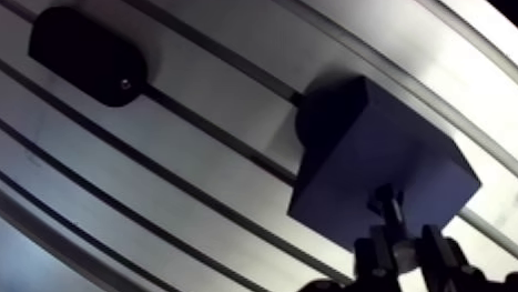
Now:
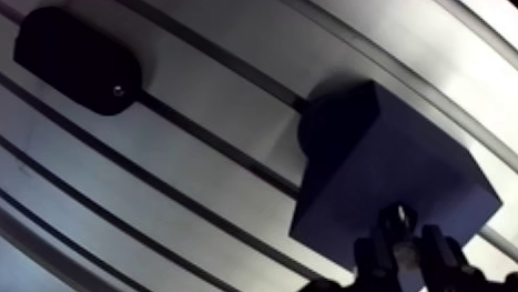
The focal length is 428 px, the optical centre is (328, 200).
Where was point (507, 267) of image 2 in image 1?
[491, 251]
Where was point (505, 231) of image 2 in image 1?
[485, 214]
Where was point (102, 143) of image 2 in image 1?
[109, 134]
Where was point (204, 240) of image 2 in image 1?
[204, 224]
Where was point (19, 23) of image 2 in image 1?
[32, 22]
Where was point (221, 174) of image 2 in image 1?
[220, 162]
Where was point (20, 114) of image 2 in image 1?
[30, 107]
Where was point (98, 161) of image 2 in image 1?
[105, 150]
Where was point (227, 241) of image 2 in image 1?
[226, 225]
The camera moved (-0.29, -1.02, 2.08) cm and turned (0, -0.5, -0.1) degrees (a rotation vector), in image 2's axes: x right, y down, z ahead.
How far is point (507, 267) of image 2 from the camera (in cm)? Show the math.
In image 1: (491, 251)
Lens distortion: too large to triangulate
Estimated depth ≈ 29.1 cm
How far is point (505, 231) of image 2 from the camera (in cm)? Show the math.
In image 1: (485, 214)
Lens distortion: too large to triangulate
Estimated depth ≈ 27.7 cm
